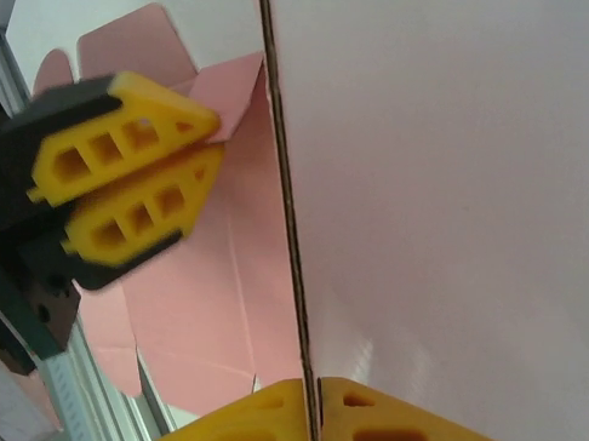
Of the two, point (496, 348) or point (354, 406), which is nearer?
point (354, 406)

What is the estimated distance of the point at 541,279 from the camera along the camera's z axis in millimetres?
186

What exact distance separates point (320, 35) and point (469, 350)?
0.597ft

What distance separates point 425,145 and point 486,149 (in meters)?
0.029

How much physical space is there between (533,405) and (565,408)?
1.2 cm

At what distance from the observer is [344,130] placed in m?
0.252

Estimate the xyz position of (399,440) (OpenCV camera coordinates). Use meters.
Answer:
(0.016, 0.034, 0.072)

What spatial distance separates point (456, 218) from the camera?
0.210 meters

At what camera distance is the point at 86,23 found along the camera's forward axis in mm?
456

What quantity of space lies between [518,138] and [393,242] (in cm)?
7.5

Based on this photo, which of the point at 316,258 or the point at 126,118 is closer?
the point at 126,118

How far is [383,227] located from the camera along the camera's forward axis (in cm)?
23.6

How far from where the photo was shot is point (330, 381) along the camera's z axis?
3.45 inches

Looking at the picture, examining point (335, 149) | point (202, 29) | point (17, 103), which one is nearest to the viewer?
point (335, 149)

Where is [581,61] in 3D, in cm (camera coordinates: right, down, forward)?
(11.0, -6.1, 17.7)

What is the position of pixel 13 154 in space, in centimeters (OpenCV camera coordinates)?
(-8.1, -1.9, 13.9)

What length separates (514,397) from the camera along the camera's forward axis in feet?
0.632

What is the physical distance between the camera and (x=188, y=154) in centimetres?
16.4

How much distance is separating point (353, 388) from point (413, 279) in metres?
0.148

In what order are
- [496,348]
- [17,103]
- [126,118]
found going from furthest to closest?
[17,103], [496,348], [126,118]

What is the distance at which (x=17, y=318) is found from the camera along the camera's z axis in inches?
5.87

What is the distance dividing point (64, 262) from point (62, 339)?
30 mm

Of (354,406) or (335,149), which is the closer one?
(354,406)
